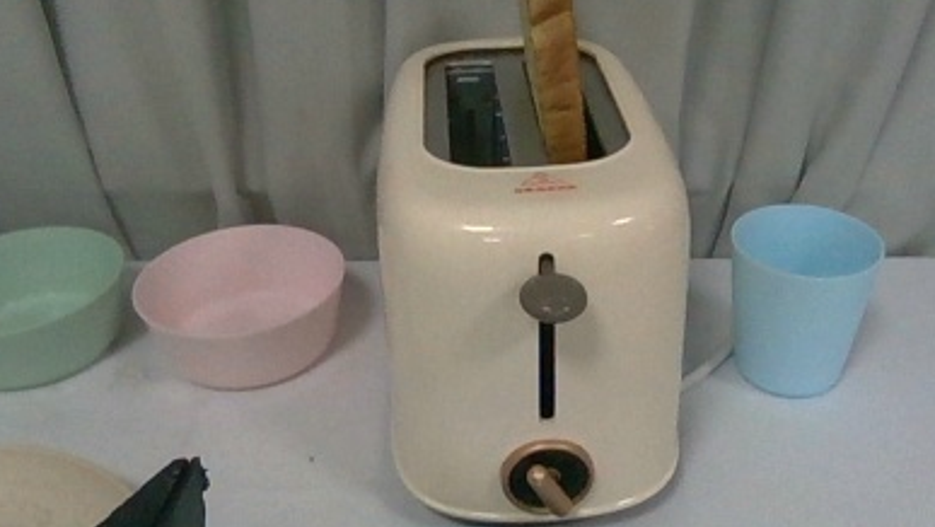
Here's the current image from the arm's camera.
<question>Looking at the toaster, how wide is it? I need it in inches. Digits only.</question>
<answer>4.7</answer>
